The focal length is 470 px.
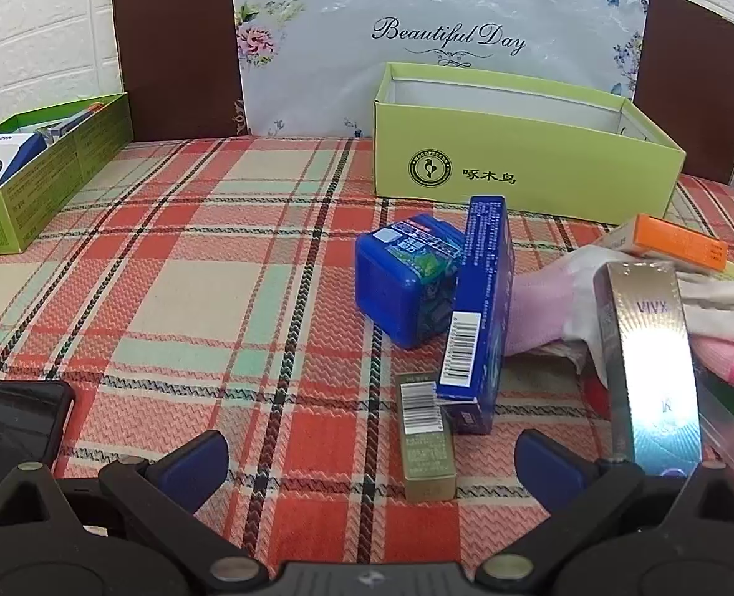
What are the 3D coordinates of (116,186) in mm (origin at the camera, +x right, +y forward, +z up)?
(-266, 434, 121)

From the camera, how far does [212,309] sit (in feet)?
0.967

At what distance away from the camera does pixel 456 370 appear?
7.45 inches

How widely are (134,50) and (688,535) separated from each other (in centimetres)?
65.4

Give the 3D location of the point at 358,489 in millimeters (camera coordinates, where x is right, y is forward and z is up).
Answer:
(-4, 201, -88)

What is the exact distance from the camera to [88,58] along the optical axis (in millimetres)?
490

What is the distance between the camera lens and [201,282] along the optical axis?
0.315 m

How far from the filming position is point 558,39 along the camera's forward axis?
0.448m

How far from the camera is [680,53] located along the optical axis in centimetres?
43.0

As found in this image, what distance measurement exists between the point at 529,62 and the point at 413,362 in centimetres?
40.8

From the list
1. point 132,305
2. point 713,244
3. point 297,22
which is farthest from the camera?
point 297,22

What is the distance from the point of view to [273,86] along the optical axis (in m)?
0.508

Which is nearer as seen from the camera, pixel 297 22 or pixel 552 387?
pixel 552 387

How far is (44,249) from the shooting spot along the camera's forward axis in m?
0.348

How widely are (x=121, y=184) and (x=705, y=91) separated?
73.2 centimetres

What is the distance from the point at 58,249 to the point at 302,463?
30.8 centimetres

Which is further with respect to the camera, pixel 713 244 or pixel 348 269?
pixel 348 269

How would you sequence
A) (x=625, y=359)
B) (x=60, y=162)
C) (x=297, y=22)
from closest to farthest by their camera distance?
(x=625, y=359), (x=60, y=162), (x=297, y=22)

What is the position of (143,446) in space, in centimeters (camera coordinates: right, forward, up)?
(-11.6, 21.1, -7.6)

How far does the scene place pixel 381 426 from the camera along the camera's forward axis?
230 mm

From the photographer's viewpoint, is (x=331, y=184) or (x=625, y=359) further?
(x=331, y=184)

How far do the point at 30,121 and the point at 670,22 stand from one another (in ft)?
2.895
